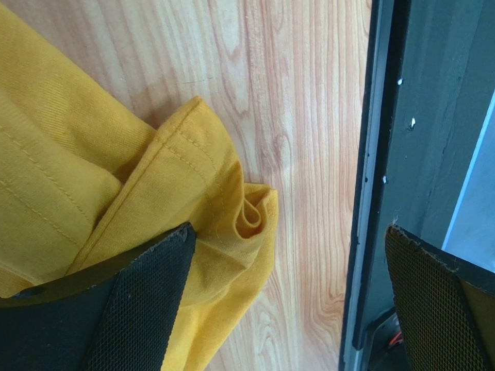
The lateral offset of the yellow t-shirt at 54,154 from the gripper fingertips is 2.6 inches left.
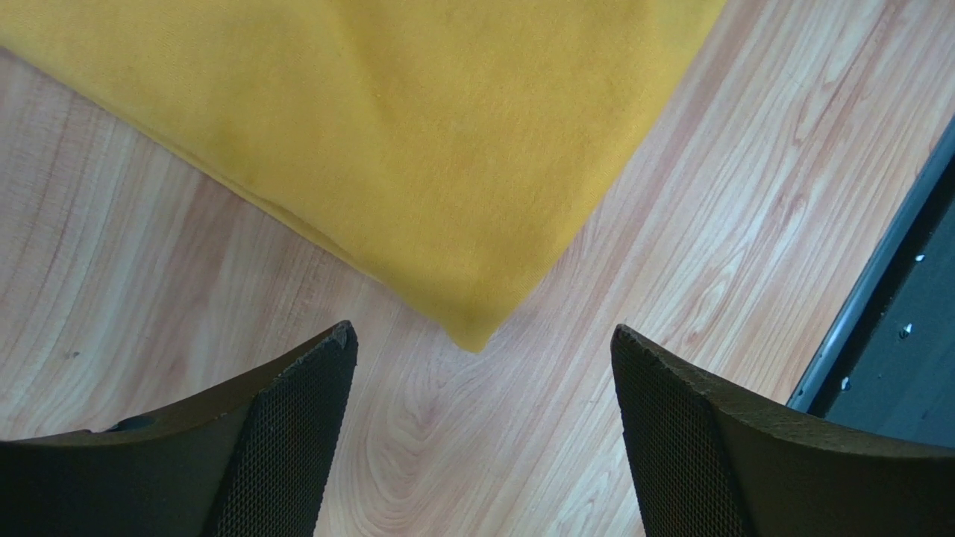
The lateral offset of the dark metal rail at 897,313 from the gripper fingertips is 8.2 inches right.
